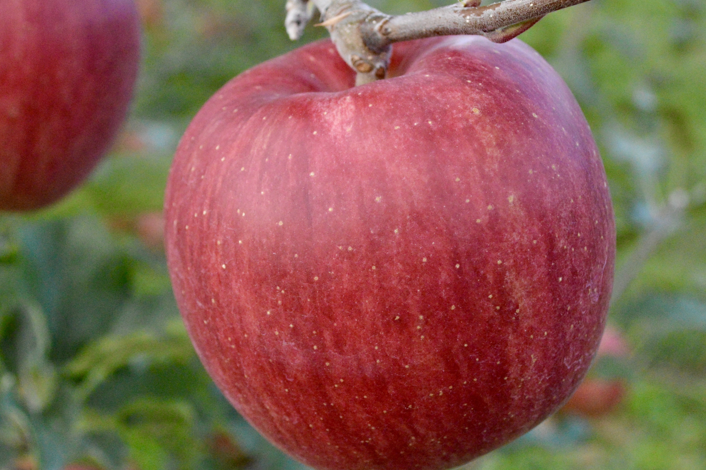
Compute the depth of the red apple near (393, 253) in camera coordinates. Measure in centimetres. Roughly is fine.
25 centimeters
